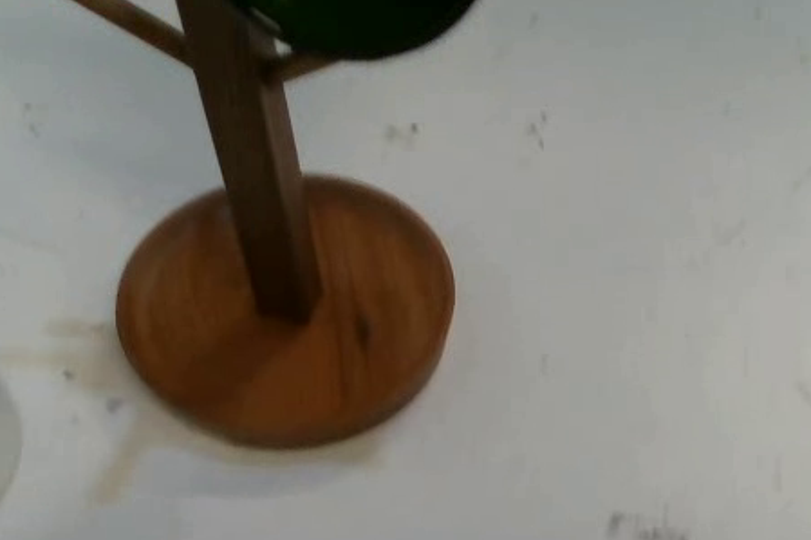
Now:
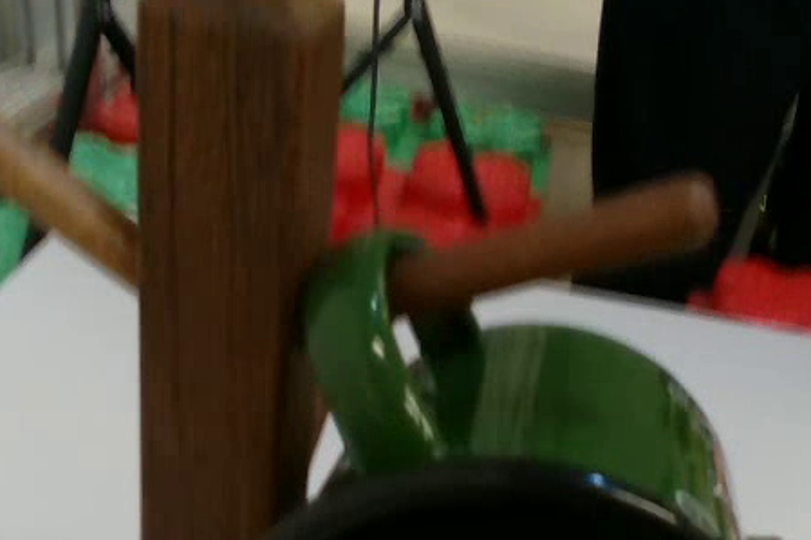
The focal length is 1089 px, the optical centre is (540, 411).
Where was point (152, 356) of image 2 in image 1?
out of view
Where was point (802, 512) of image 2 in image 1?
out of view
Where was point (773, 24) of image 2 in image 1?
out of view
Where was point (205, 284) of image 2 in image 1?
out of view
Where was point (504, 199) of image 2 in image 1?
out of view
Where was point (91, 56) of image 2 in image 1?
out of view
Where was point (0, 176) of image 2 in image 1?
out of view
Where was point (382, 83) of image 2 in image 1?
out of view
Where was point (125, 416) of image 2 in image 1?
out of view
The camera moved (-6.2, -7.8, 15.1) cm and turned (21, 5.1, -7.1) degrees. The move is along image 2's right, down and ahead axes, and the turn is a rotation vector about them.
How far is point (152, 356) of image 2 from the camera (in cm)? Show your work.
In image 1: out of view, so can't triangulate
Depth ≈ 16.6 cm
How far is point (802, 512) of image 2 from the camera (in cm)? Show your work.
In image 1: out of view, so can't triangulate
Depth ≈ 62.1 cm
